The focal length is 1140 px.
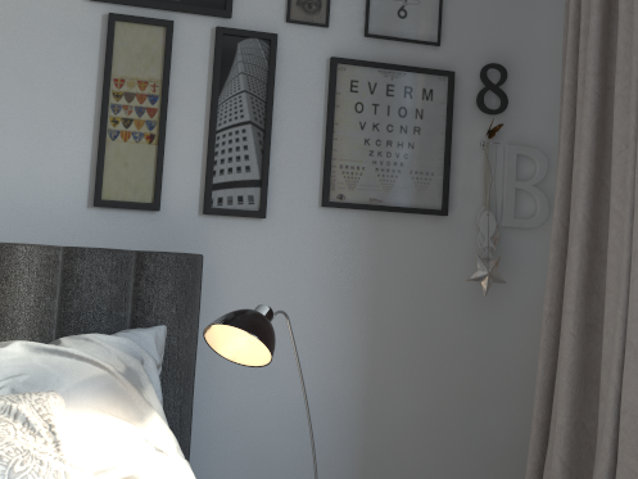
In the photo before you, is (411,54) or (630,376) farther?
(411,54)

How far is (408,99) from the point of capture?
126 inches

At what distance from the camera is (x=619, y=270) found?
2.68 meters

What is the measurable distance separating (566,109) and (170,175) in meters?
1.06

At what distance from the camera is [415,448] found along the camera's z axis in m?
3.17

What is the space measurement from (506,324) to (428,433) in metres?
0.38

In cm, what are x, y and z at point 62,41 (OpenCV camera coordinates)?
(-65, -51, 298)

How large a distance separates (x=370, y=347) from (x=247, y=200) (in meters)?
0.53

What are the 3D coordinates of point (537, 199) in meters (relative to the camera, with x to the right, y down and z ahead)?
(0.63, -0.11, 3.27)

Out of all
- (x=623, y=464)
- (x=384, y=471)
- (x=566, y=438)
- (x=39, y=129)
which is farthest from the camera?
(x=384, y=471)

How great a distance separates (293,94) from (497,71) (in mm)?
614

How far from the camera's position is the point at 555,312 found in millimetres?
2942

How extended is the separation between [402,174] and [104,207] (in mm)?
807

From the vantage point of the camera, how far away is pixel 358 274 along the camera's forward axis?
10.3 feet

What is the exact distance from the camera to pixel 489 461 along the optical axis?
10.6ft

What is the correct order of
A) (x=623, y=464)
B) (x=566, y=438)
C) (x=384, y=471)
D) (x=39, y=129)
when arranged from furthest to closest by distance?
(x=384, y=471), (x=39, y=129), (x=566, y=438), (x=623, y=464)

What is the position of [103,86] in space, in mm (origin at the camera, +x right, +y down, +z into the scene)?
(-550, -394, 2983)

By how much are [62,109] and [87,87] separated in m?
0.09

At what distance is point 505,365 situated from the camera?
325cm

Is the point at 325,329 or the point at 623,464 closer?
the point at 623,464

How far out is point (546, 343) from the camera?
9.64 ft

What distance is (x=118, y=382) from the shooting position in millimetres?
2605
